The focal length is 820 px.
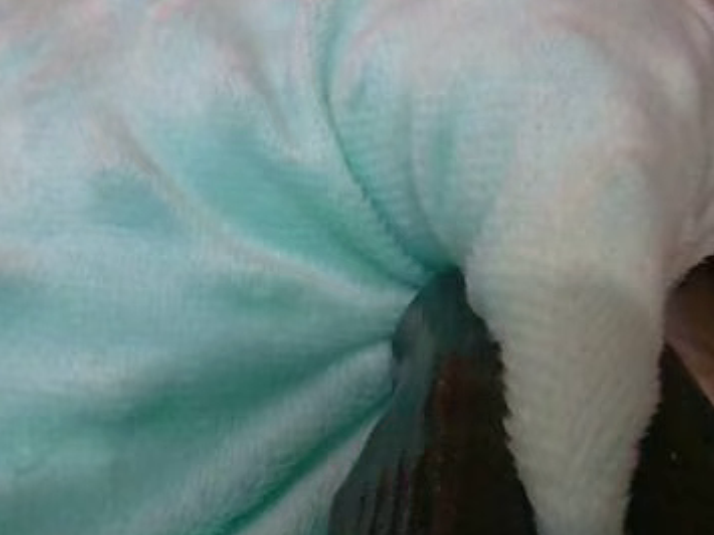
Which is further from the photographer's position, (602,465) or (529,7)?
(529,7)

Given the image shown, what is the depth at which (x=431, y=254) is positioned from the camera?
3.64 inches

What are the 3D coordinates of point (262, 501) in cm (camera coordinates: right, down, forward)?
(-1.0, 2.6, 9.5)

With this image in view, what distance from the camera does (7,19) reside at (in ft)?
0.46

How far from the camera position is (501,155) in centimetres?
7.4

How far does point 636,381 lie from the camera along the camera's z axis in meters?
0.06

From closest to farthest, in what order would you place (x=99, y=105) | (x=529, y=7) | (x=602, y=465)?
(x=602, y=465) < (x=529, y=7) < (x=99, y=105)

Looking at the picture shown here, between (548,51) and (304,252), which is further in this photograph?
(304,252)

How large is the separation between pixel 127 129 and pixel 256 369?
33 mm

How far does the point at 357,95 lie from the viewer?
9.5 centimetres

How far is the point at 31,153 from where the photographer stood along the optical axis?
10.3 cm

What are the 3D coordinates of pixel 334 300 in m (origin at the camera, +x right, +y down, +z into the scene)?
(-0.002, 0.004, 0.098)

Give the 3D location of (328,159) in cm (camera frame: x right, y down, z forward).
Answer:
(-0.3, -1.3, 9.7)

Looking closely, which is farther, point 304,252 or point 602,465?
point 304,252

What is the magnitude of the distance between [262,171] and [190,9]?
0.103 feet

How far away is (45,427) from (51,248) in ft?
0.07

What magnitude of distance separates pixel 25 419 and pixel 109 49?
0.05 meters

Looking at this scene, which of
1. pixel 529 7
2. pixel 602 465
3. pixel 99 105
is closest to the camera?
pixel 602 465

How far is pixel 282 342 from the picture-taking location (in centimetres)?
9.7

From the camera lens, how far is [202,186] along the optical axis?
101 millimetres

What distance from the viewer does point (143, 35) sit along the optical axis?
0.375ft
